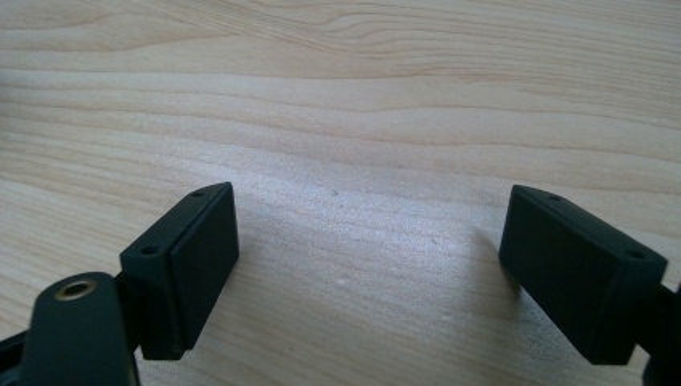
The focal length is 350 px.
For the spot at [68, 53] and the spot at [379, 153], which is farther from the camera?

spot at [68, 53]

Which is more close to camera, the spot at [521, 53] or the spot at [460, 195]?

spot at [460, 195]

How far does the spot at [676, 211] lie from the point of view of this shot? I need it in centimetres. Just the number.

11.0

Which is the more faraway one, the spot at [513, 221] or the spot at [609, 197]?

spot at [609, 197]

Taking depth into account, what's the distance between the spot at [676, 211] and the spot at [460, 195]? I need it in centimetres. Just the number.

6.9

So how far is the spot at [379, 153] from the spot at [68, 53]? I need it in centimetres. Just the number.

13.2

